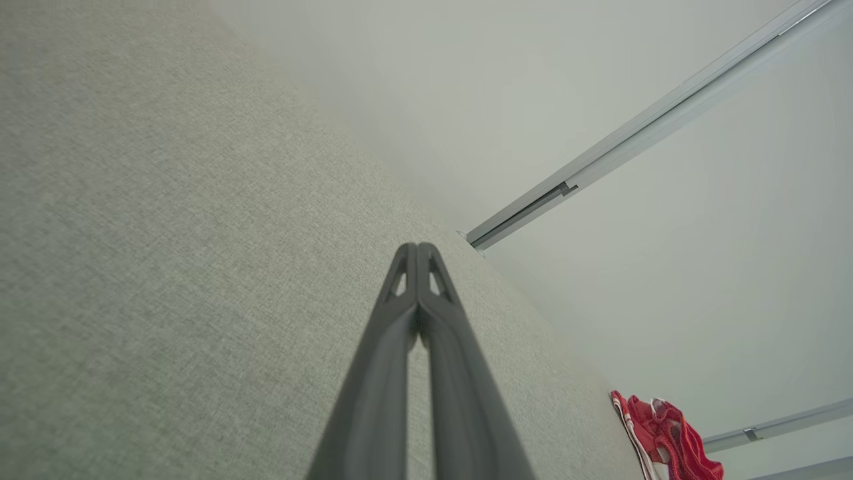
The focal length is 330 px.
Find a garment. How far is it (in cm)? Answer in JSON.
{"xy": [664, 437], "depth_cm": 46.5}
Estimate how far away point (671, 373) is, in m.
0.919
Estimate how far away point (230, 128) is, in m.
0.259
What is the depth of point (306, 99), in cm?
38.7
